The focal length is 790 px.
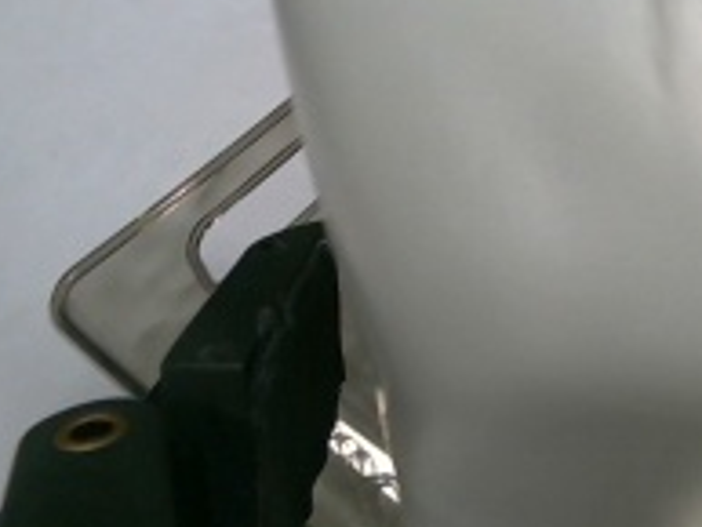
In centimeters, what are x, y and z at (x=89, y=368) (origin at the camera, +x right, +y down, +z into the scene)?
(-8.2, 3.3, 27.0)

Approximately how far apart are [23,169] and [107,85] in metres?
0.050

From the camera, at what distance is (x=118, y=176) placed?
0.317 metres

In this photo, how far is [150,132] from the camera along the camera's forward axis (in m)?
0.328

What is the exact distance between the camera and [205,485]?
0.243 ft

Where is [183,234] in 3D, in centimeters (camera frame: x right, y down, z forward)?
(-3.9, -0.7, 19.9)

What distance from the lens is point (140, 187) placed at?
12.29 inches

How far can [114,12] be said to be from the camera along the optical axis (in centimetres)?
37.5

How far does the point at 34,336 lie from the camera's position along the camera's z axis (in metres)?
0.280

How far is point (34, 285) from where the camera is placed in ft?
0.961

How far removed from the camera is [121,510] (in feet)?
0.200

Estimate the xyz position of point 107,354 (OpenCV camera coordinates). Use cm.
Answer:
(-5.1, 1.9, 18.1)

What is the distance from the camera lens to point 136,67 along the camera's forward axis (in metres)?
0.351
